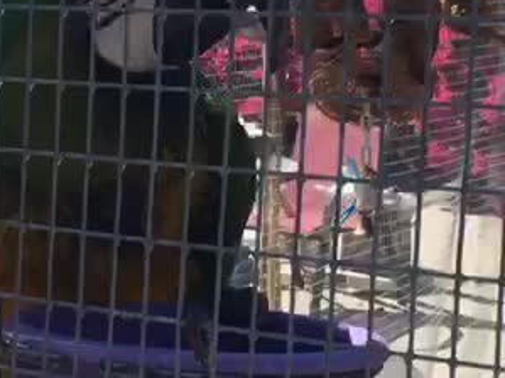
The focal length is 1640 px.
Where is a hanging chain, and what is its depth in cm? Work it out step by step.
Pixel: (367, 174)
Opposite edges: (367, 103), (367, 233)
Span in the image = 233 - 103 = 130 px
Physical span ≈ 11.0 cm
Depth = focal length × physical span / span in the image = 1640 × 11.0 / 130 = 138.8 cm
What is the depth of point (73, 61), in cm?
130.0
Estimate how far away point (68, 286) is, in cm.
135.4
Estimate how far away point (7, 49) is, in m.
1.30
